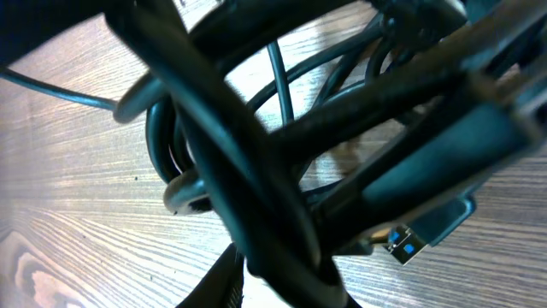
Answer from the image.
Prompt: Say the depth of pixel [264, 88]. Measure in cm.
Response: Pixel [264, 88] sits about 15.4 centimeters away.

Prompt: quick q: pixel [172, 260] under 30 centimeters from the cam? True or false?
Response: true

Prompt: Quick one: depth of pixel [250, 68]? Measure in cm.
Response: Its depth is about 16.7 centimeters.

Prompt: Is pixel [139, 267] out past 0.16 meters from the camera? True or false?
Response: true

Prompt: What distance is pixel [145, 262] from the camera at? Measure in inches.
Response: About 9.5 inches from the camera.

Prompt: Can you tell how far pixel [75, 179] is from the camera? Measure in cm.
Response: Estimated at 31.5 centimeters.

